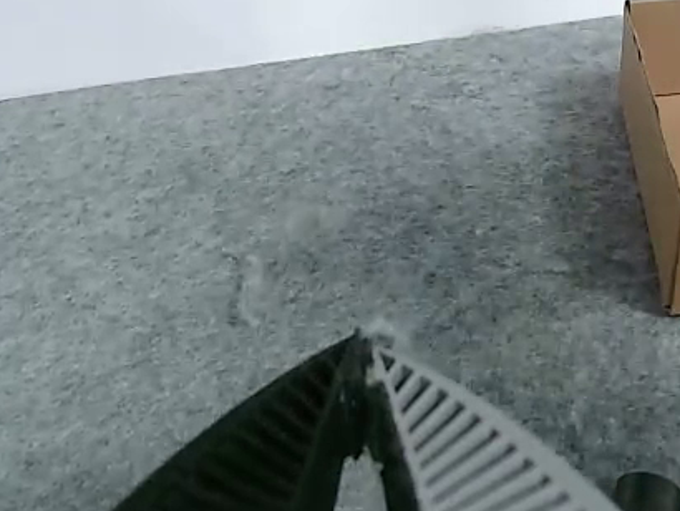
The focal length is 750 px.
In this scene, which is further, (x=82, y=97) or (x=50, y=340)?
(x=82, y=97)

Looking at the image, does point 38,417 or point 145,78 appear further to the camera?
point 145,78

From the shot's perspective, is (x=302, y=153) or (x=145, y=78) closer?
(x=302, y=153)

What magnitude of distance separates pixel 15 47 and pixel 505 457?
0.452m

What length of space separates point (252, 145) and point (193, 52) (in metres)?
0.106

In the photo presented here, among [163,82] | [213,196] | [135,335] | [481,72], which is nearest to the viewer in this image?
[135,335]

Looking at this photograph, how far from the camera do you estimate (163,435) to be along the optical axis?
258 millimetres

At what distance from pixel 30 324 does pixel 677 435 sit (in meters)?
0.247

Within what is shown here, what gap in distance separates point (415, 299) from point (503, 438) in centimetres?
18.0

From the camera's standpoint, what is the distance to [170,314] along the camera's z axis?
0.304 metres

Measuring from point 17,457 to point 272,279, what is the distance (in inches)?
4.25

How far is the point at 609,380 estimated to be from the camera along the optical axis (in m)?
0.235

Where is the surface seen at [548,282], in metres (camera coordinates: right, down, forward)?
(0.078, 0.010, 0.274)

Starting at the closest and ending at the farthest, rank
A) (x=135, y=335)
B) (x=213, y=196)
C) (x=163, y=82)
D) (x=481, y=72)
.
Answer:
(x=135, y=335) → (x=213, y=196) → (x=481, y=72) → (x=163, y=82)

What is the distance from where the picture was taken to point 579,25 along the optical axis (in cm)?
42.5

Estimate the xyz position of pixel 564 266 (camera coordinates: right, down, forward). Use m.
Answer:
(0.086, 0.004, 0.279)

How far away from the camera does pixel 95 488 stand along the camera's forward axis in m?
0.249

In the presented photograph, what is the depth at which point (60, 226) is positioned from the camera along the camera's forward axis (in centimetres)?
36.8

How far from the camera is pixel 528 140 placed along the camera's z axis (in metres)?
0.346

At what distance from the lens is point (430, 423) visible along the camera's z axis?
4.25 inches

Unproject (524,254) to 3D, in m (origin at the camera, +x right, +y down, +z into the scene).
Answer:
(0.072, 0.000, 0.288)

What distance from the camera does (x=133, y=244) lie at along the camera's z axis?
34.5 centimetres

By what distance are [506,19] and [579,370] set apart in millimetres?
263
